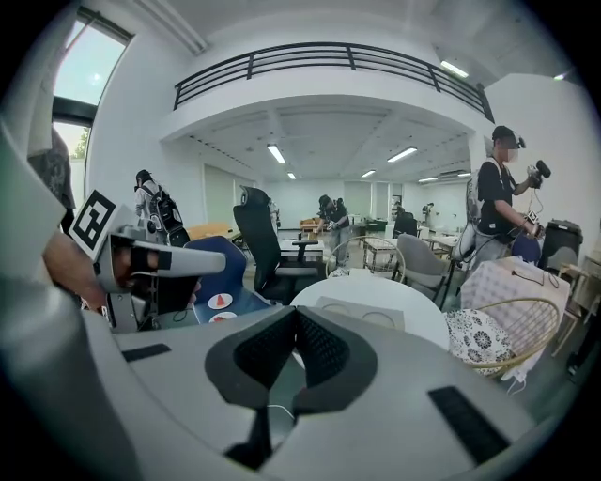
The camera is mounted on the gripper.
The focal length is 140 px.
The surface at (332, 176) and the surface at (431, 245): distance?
4.07 m.
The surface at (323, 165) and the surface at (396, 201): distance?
3.31 m.
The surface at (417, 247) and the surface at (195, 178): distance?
3.83 m.
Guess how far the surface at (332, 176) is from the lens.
5.04 m.
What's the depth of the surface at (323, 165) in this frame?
4.90 m.
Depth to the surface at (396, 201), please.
5.04 m.
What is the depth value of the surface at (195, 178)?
2.60 m.
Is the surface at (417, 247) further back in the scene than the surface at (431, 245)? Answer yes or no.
No.
